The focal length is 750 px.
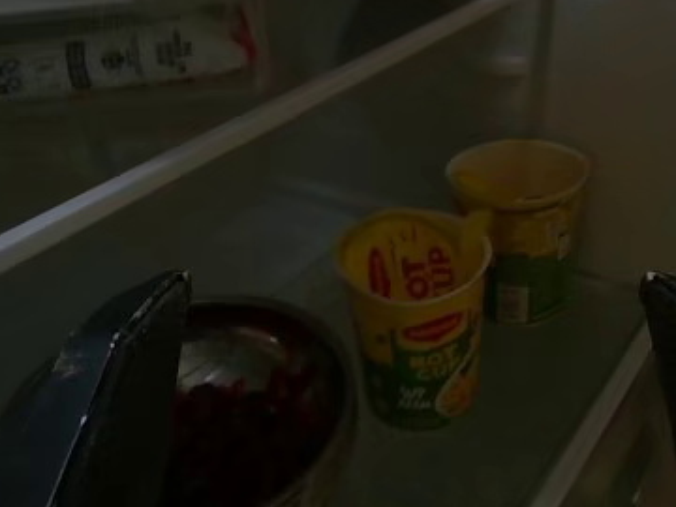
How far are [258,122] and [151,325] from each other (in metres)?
0.200

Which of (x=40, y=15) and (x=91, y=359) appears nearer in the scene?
(x=91, y=359)

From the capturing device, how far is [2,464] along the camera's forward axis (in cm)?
7.0

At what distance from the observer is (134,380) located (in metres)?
0.084

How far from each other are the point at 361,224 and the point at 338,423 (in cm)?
12.1

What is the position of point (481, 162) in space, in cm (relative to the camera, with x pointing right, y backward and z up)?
(9.9, -51.0, 6.2)

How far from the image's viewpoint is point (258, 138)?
0.932 ft

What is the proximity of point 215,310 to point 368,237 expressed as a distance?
0.097m

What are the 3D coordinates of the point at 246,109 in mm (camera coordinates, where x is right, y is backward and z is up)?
(-37, -310, 59)

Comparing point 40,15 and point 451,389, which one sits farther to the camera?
point 451,389

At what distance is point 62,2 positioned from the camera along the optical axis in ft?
0.931

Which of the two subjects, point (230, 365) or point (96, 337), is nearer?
point (96, 337)

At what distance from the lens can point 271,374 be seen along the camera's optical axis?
1.392 ft

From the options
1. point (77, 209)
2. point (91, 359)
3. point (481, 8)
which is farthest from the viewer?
point (481, 8)

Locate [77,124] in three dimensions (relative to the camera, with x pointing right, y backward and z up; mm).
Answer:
(-107, -313, 53)

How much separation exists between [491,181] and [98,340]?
45.1 centimetres

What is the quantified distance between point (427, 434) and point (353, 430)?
3.39 inches

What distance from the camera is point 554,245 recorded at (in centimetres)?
47.6

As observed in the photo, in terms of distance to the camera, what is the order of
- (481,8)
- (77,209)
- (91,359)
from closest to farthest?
(91,359) < (77,209) < (481,8)

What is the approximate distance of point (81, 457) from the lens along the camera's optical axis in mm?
71

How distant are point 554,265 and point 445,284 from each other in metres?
0.093

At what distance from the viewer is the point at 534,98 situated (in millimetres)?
508

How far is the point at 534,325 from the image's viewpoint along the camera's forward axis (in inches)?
20.17
